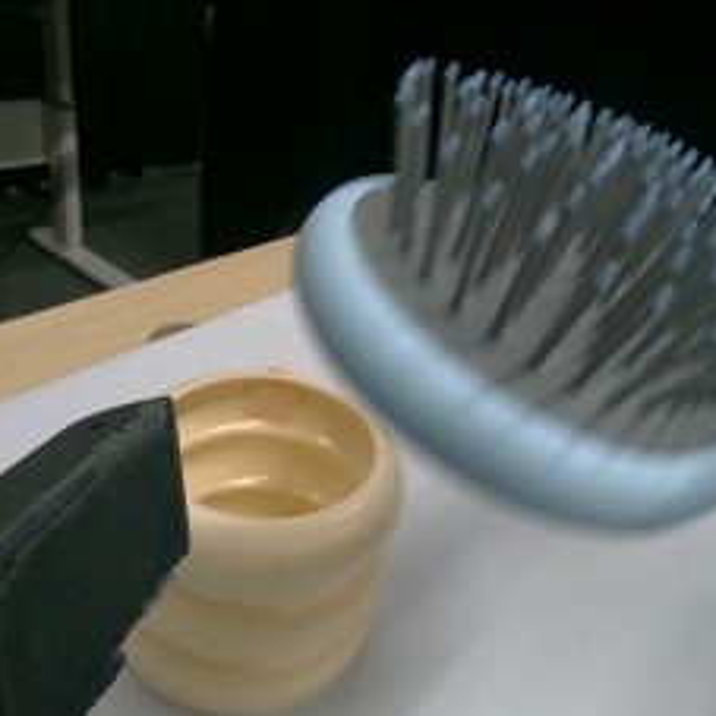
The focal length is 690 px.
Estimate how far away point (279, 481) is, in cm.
29.0
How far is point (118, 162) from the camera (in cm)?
213.4
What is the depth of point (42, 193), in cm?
195.9
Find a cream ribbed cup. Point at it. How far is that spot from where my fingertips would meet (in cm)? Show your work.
Where the fingertips would meet: pixel (515, 424), depth ~ 11.4 cm
Cream ribbed cup: pixel (266, 537), depth ~ 21.1 cm
Forward = object depth - fingertip depth = 21.1 - 11.4 = 9.7 cm
Right of the fingertips ~ -6.9 cm
Down from the fingertips ~ 4.2 cm
Straight-line distance = sqrt(forward**2 + right**2 + down**2) = sqrt(9.7**2 + (-6.9)**2 + 4.2**2) = 12.6 cm
